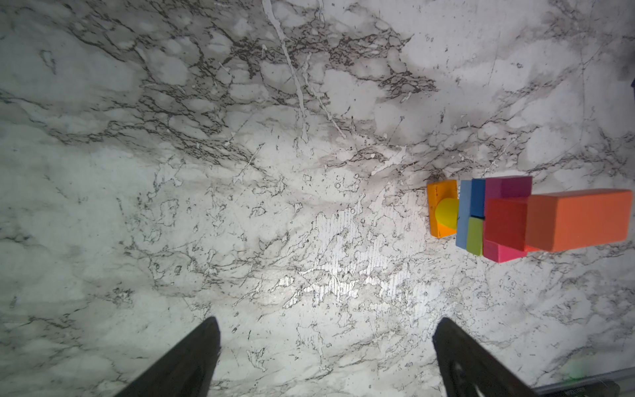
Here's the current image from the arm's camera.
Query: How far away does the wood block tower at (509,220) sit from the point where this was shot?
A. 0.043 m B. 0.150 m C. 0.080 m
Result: B
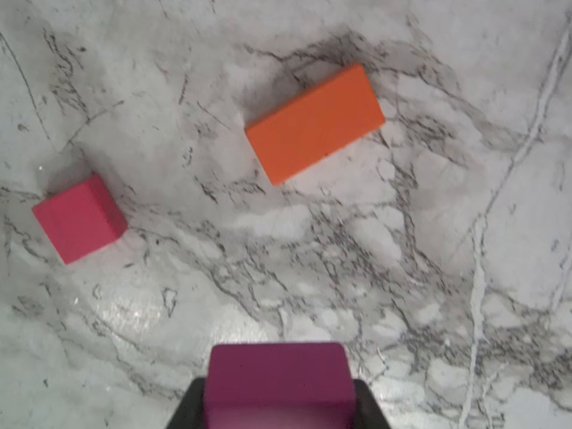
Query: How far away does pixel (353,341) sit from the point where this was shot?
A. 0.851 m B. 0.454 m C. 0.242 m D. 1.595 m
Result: C
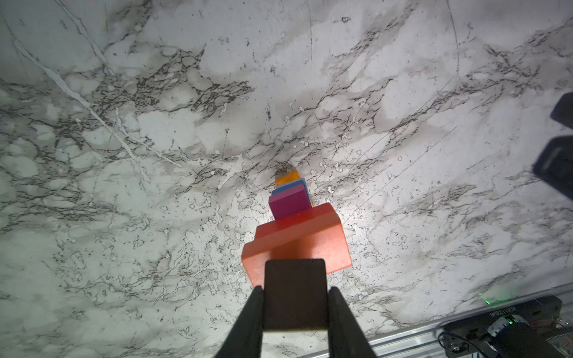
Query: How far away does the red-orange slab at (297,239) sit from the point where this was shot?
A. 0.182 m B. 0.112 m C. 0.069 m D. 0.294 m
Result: B
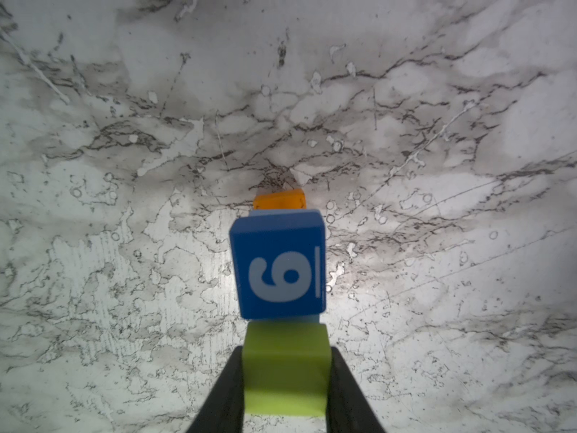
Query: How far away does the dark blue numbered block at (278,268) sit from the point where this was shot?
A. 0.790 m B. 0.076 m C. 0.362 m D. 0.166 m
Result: B
